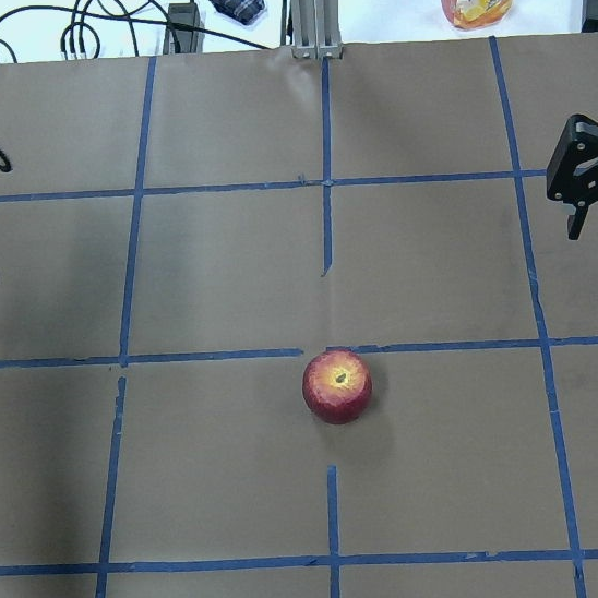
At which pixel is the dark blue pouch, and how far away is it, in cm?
(246, 7), 120.4 cm
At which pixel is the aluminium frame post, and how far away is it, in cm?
(315, 31), 102.4 cm
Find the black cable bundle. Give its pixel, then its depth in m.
(127, 7), 1.221 m
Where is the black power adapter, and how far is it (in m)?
(175, 40), 1.159 m
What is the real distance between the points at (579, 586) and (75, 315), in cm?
64.3
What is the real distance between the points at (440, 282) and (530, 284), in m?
0.11
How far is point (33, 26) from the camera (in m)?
1.23
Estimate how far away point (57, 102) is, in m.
1.07
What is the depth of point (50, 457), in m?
0.85
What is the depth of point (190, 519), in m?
0.81
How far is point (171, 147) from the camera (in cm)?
102.1
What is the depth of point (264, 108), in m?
1.04
